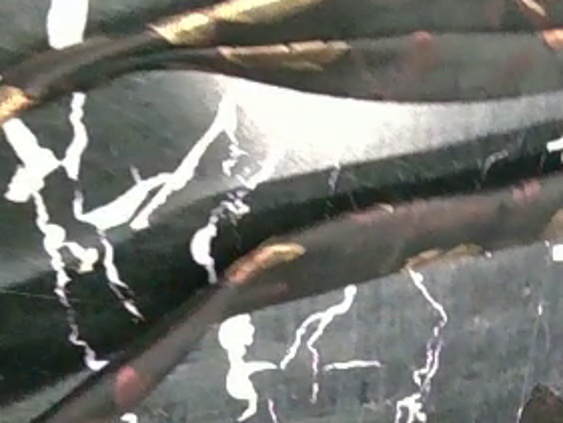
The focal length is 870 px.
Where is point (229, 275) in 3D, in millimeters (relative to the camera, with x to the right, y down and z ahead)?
(-12, 16, 207)

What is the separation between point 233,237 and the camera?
8.24 inches

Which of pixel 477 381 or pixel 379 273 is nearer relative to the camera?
pixel 379 273

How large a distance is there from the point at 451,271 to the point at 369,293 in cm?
2.5

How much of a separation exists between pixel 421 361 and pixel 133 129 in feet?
0.361

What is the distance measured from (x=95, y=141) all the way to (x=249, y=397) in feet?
0.273

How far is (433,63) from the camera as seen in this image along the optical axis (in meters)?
0.198

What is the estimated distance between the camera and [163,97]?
190 millimetres

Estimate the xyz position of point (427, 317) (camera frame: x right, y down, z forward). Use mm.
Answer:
(41, 30, 241)

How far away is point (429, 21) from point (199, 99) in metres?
0.053

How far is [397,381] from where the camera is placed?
246mm

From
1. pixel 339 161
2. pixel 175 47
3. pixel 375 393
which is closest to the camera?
pixel 175 47

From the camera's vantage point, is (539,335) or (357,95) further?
(539,335)

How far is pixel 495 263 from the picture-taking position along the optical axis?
0.241 metres

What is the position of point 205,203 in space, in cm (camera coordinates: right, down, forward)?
(-1.8, -0.2, 20.3)

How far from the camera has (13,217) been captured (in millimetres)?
188

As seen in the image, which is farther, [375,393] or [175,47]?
[375,393]

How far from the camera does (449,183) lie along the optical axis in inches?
8.92

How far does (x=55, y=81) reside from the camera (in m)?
0.179

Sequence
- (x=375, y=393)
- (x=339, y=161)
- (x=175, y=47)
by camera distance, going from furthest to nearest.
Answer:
1. (x=375, y=393)
2. (x=339, y=161)
3. (x=175, y=47)

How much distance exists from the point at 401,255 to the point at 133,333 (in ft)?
0.234

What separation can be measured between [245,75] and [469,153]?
0.066 meters

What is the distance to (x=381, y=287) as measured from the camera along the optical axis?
0.758 ft
